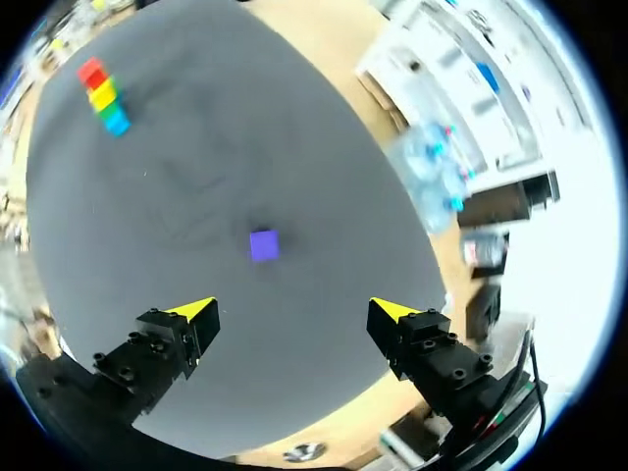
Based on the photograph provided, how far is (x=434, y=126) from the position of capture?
34.62 inches

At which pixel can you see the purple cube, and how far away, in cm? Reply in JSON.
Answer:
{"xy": [263, 244], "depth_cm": 21.9}

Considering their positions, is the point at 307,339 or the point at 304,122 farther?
the point at 304,122

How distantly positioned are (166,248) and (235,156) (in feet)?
0.484

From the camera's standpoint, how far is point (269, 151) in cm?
26.0

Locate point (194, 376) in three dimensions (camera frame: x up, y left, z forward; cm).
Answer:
(-20.4, 14.6, 20.5)

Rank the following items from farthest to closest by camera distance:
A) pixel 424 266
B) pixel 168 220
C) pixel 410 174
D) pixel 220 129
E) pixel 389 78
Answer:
1. pixel 389 78
2. pixel 410 174
3. pixel 424 266
4. pixel 220 129
5. pixel 168 220

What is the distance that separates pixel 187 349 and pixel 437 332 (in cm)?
10.0

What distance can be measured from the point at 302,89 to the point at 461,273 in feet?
5.642

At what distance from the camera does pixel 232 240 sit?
0.239 metres

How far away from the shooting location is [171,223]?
22.2 centimetres

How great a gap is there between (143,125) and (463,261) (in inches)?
75.79

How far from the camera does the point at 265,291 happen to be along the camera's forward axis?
24.3cm

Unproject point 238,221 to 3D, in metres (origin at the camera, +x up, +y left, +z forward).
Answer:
(0.009, 0.074, 0.243)

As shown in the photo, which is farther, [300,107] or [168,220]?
[300,107]

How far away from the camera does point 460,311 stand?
1.248 metres

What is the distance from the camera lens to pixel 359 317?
0.887 feet

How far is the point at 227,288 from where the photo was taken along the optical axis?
0.232m
